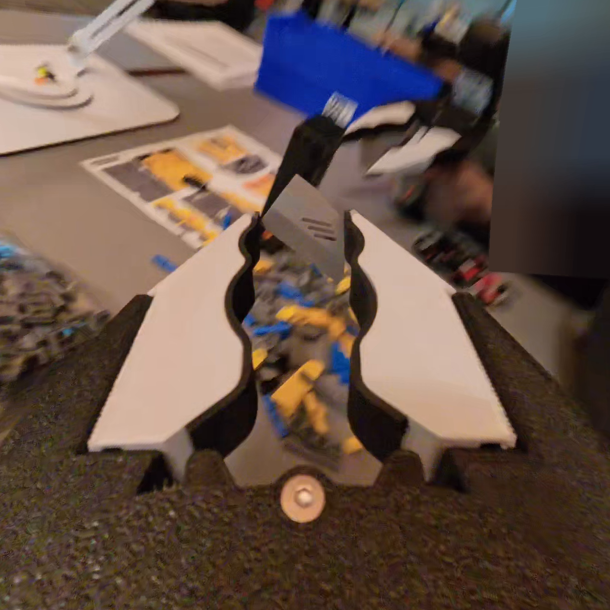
Question: Which is the more faraway one, pixel (x=477, y=360) or pixel (x=99, y=171)?
Answer: pixel (x=99, y=171)

Question: In three-dimensional space, how far apart are pixel (x=477, y=360) and pixel (x=99, y=171) in inches? Just the number.
Answer: 12.5

Question: Is pixel (x=469, y=309) in front of pixel (x=4, y=495), as seen from the camera?
Answer: nope

Question: Work out how far pixel (x=267, y=356) is from the camera's viewpoint. In inches, please. Just the number.
Answer: 9.4

Question: Can you estimate how far pixel (x=469, y=309) is from pixel (x=267, y=356) in inches? Just the number.
Answer: 6.4

Question: What's the range from the camera to pixel (x=50, y=398) in inches? Just the number.
Answer: 2.8

Question: Checking: how far is pixel (x=250, y=144) from my camera right now in inches? Just the number.
Answer: 16.8

Question: how far is pixel (x=250, y=144) from pixel (x=4, y=495) in real life
In inches, please. Just the number.
Answer: 16.8

